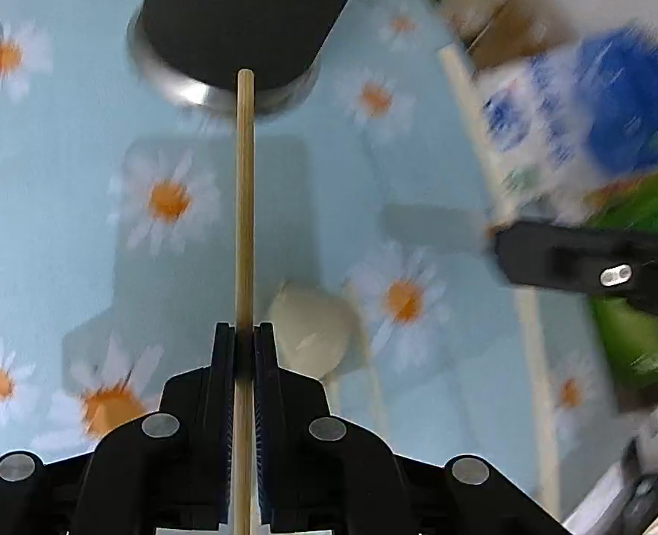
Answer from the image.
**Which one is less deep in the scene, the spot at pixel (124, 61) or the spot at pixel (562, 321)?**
The spot at pixel (124, 61)

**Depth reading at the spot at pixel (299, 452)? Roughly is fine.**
81mm

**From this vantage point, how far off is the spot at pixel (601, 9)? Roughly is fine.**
287mm

